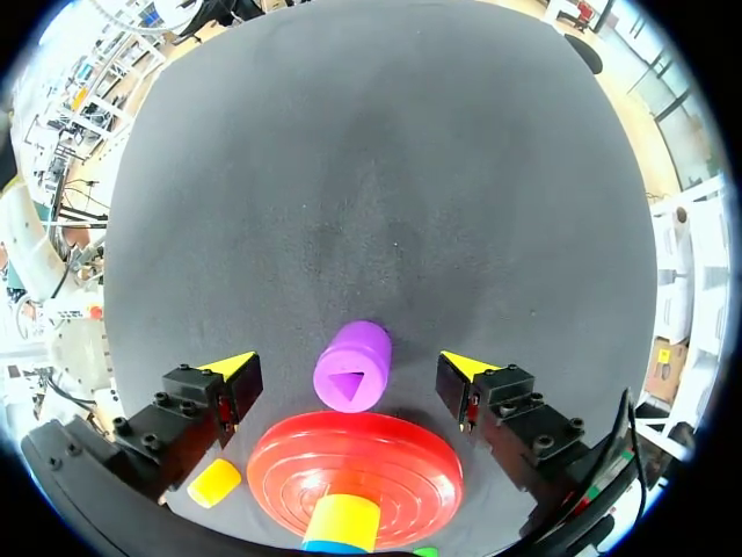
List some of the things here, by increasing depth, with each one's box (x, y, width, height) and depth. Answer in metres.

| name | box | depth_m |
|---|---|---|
| yellow block | [197, 352, 58, 27] | 0.081 |
| yellow block | [442, 350, 60, 32] | 0.082 |
| purple cylinder | [313, 320, 79, 93] | 0.101 |

